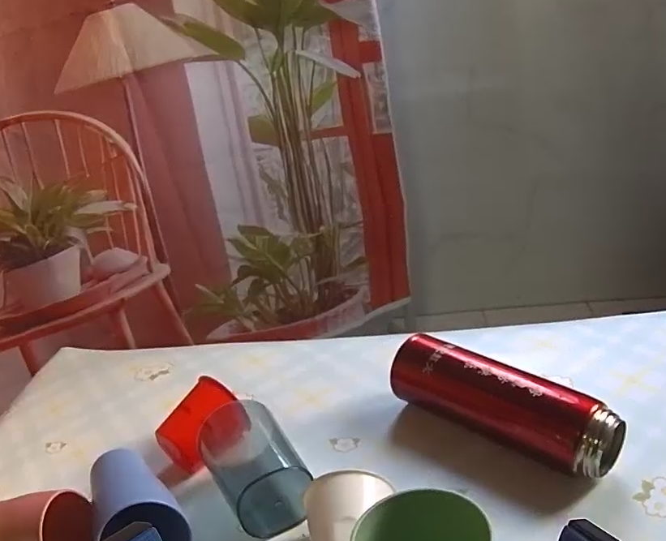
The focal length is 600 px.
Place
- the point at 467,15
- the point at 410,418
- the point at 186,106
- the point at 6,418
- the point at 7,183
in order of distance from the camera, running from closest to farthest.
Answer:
the point at 410,418 → the point at 6,418 → the point at 7,183 → the point at 186,106 → the point at 467,15

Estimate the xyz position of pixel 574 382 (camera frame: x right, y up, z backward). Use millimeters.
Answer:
(222, -97, -518)

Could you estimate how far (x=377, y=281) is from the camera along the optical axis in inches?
50.26

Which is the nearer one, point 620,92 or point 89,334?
point 89,334

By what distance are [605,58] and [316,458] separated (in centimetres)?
125.7

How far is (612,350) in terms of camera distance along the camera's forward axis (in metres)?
0.553

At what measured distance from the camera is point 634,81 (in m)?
1.312

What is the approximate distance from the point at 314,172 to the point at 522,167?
23.10 inches

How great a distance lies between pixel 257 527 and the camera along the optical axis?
0.399 metres

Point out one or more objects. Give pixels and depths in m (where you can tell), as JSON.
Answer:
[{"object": "red flask", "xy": [503, 401], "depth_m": 0.438}, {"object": "red cup", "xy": [195, 422], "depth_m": 0.477}, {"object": "white cup", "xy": [345, 531]}, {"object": "blue cup", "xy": [138, 507]}, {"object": "clear teal cup", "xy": [253, 470]}, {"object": "pink cup", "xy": [20, 527], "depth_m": 0.367}]

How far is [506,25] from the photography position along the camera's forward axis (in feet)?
4.299

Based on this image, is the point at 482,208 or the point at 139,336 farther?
the point at 482,208

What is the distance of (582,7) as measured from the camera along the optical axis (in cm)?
126.3

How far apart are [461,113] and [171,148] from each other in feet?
2.367

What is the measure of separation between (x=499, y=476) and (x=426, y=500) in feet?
0.543

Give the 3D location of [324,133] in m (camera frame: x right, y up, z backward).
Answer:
(-0.017, 0.261, -1.130)

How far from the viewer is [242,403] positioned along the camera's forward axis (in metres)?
0.464

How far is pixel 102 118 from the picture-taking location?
3.064 feet
